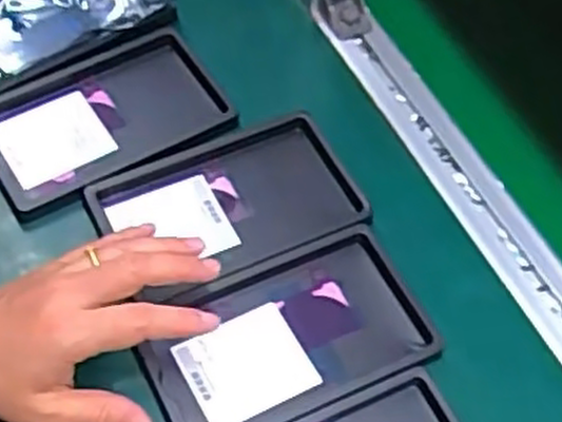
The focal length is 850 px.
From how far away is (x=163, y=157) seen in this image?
54.2cm

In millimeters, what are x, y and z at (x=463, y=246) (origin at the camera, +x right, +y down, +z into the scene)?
(114, 23, 551)

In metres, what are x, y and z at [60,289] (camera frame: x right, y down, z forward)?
(-0.113, 0.040, 0.423)

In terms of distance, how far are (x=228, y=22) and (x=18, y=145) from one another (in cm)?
20.0

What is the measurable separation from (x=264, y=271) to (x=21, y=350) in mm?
165

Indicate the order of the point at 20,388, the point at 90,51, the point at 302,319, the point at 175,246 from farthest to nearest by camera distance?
the point at 90,51
the point at 302,319
the point at 175,246
the point at 20,388

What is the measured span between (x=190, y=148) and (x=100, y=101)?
0.248ft

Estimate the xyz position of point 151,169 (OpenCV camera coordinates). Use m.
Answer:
(-0.083, -0.027, 0.539)

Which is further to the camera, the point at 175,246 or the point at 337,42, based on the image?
the point at 337,42

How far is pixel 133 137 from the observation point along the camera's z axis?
0.557 m

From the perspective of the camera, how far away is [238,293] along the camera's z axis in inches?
19.86

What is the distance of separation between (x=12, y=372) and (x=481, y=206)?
32.2cm

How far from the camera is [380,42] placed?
63.7 centimetres

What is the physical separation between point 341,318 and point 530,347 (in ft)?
0.372

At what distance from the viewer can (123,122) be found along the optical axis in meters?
0.564

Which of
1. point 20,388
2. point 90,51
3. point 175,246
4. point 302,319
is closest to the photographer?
point 20,388

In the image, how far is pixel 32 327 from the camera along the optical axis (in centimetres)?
40.7

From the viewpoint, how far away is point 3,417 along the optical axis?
0.418 m

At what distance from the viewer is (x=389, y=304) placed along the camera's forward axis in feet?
1.668

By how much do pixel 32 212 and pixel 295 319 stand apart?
17.5cm

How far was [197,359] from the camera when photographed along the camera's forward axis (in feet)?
1.579

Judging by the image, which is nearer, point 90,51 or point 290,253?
point 290,253

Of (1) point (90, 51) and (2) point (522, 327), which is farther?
(1) point (90, 51)
